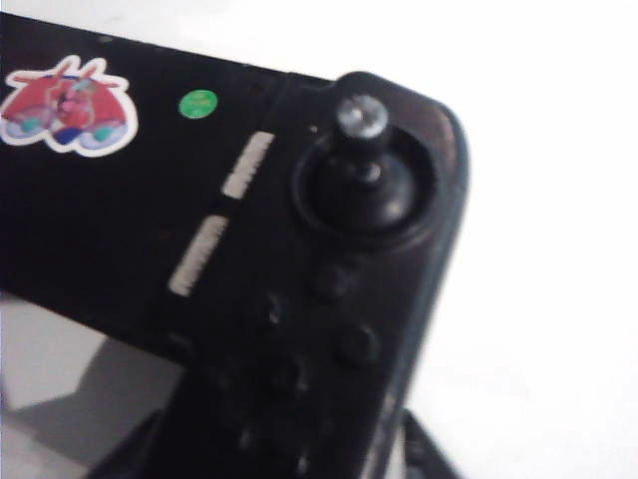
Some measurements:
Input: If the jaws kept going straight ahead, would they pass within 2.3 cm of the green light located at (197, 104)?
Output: no
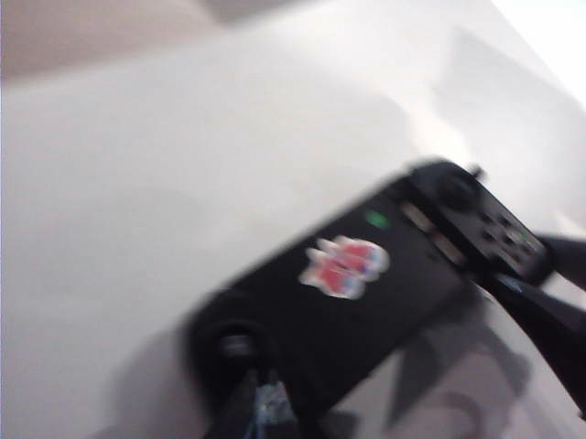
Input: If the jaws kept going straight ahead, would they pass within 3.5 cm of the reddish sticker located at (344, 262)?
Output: no
